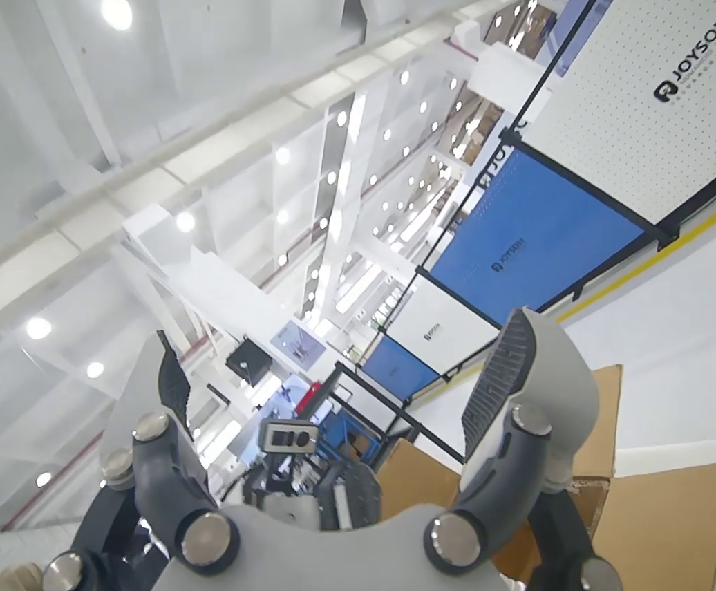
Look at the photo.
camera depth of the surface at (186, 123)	167.2 inches
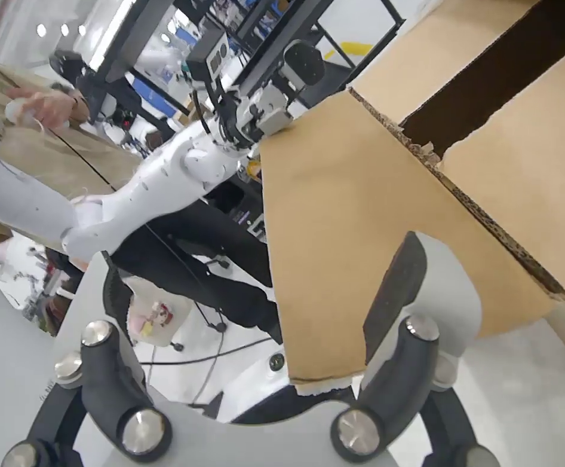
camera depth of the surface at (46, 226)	19.5 inches
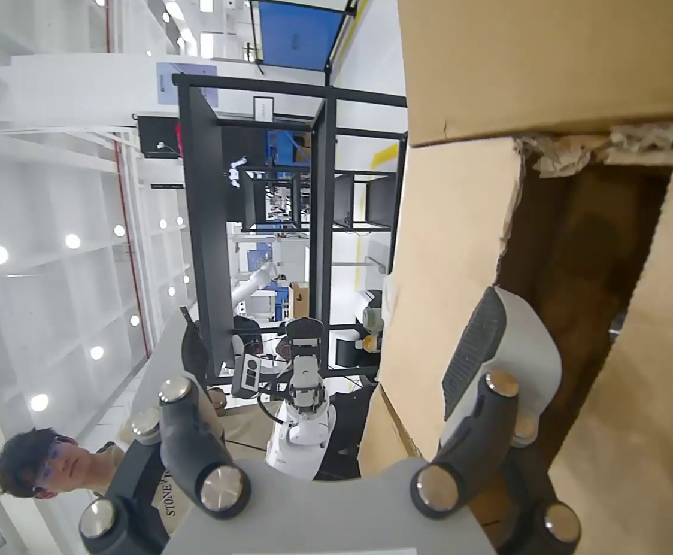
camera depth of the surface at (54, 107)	101.0 inches
